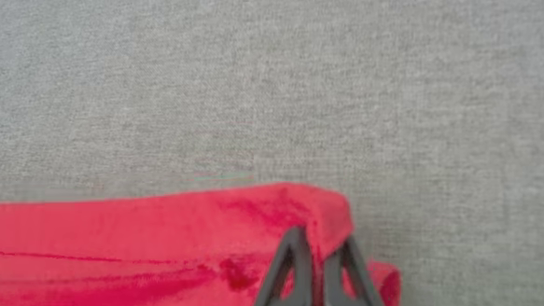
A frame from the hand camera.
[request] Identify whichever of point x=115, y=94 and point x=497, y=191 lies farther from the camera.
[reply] point x=115, y=94
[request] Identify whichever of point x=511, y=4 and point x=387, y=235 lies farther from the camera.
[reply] point x=511, y=4
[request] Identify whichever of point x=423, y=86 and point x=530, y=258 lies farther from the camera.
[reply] point x=423, y=86
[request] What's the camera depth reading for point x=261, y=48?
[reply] 0.204 meters
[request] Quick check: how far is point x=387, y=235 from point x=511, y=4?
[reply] 0.099 meters
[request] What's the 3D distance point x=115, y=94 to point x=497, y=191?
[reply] 0.173 meters
